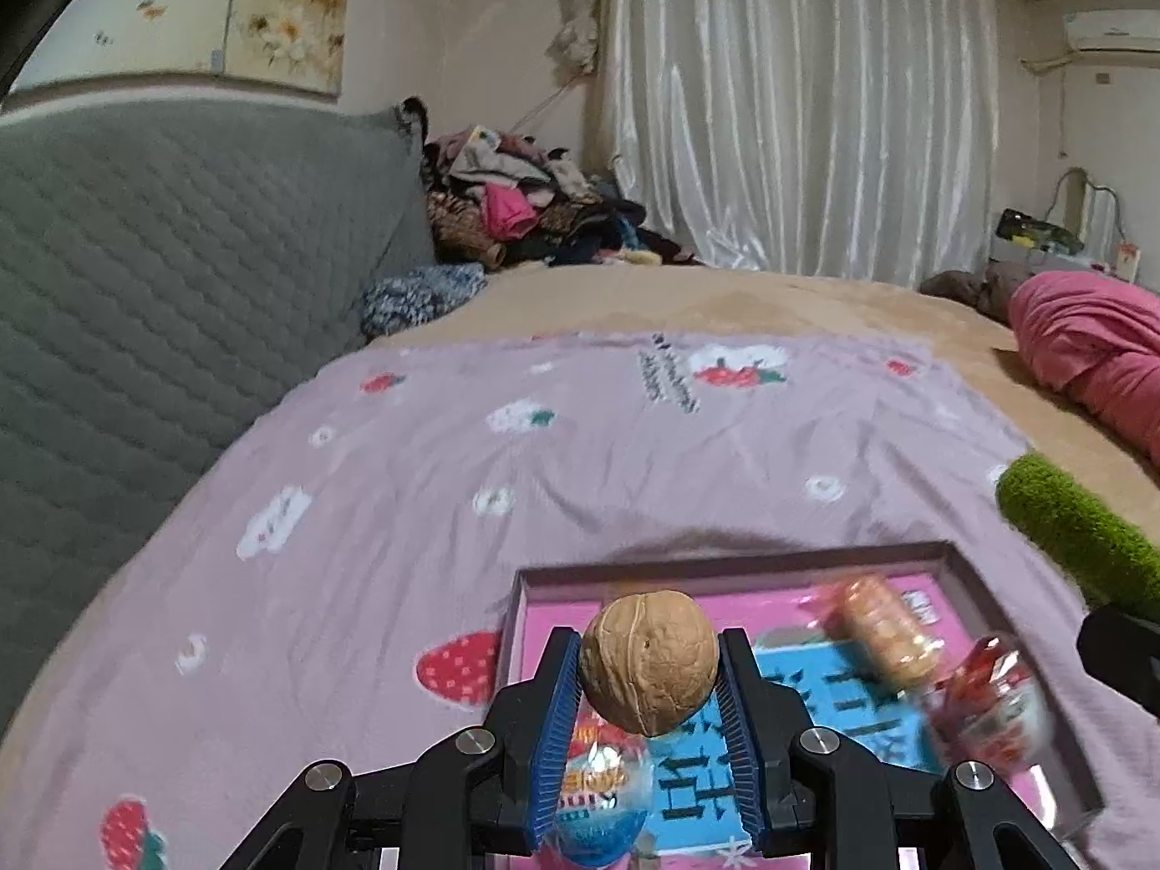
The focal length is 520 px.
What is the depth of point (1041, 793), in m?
0.194
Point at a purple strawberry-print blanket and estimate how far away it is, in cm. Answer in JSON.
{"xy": [319, 602], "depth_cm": 30.5}
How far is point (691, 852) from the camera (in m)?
0.200
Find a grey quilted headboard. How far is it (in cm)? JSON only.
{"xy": [282, 221], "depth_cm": 63.3}
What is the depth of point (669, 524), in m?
0.378
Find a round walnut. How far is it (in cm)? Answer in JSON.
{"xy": [649, 651], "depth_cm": 10.6}
